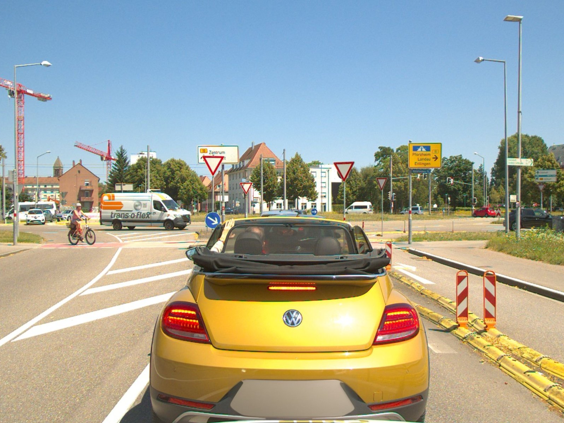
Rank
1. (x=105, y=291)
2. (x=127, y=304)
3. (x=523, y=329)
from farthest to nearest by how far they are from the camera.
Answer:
(x=105, y=291) > (x=127, y=304) > (x=523, y=329)

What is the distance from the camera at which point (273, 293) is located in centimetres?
344

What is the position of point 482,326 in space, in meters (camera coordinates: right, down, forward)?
(2.62, 1.44, 7.43)

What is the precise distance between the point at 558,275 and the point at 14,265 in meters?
15.2

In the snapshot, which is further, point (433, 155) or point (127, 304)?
point (433, 155)

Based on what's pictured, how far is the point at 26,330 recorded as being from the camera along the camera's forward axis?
24.6ft

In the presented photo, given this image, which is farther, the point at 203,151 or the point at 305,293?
the point at 203,151

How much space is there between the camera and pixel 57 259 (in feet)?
62.7

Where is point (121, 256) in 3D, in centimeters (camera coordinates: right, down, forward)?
(-550, 147, 1957)

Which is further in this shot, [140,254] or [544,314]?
[140,254]

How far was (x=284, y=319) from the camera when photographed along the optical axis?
3284 mm

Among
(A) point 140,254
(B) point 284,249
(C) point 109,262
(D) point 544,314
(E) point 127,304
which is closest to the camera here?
(B) point 284,249

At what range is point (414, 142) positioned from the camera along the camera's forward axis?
85.0 feet

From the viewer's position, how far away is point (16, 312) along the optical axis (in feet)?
29.6

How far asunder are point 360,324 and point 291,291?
455mm

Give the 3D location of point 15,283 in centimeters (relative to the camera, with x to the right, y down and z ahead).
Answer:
(-592, 153, 1278)

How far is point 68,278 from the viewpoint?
13.7 meters

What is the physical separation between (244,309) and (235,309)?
0.05m

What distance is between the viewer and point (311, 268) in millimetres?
3595

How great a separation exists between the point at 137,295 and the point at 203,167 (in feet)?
37.2

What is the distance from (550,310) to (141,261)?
12124 millimetres

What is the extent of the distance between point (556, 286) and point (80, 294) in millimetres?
9034

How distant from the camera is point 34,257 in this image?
20.2 meters
